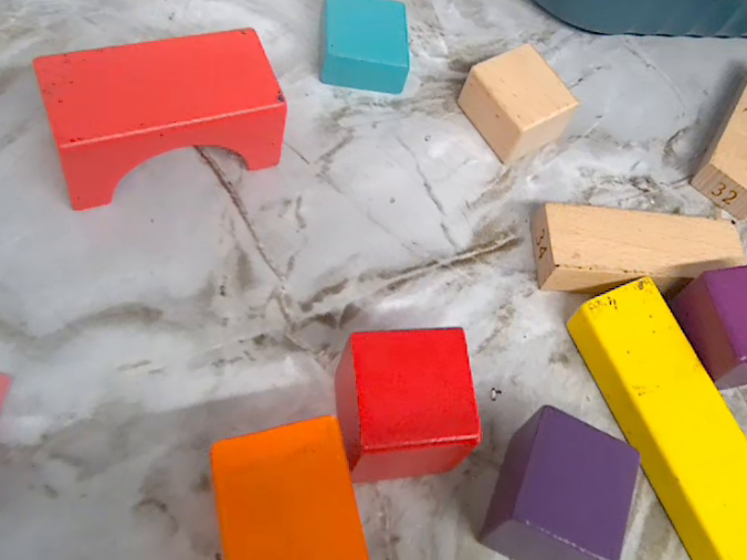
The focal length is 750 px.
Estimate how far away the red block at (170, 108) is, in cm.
18.3
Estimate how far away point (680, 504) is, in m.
0.210
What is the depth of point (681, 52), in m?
0.319
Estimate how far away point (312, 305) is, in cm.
21.2
